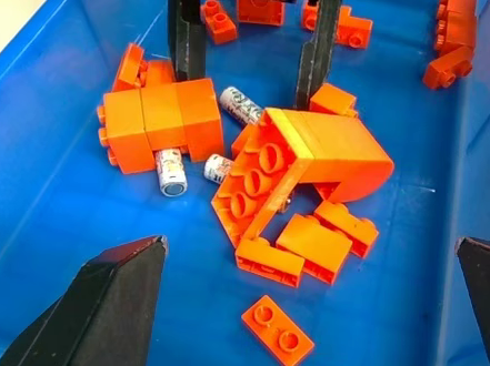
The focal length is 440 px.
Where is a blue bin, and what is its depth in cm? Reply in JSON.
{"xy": [26, 200], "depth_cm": 21.0}
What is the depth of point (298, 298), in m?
0.19
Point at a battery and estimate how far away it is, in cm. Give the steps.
Position in the image: (169, 159)
Edges: (166, 149), (175, 195)
Apparent size = sqrt((175 - 166)^2 + (195 - 149)^2) = 47 px
Real size: about 2.4 cm
Distance = focal length * real size / apparent size = 440 * 2.4 / 47 = 22.5 cm
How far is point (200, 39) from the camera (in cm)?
22.6
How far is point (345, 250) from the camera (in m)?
0.19
